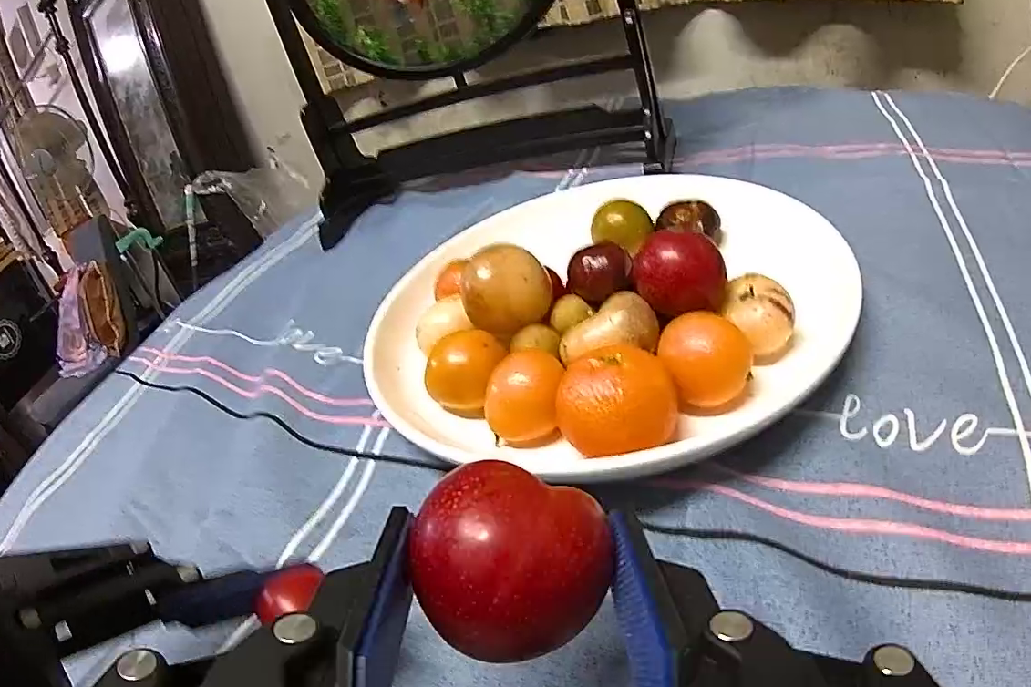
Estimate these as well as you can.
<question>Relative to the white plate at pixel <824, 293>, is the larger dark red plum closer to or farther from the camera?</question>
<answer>Closer</answer>
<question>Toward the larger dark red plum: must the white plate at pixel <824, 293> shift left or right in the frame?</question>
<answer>Left</answer>
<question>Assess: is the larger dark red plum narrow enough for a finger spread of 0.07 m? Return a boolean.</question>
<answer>True</answer>
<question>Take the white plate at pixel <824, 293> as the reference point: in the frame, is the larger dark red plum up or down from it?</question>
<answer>Down</answer>
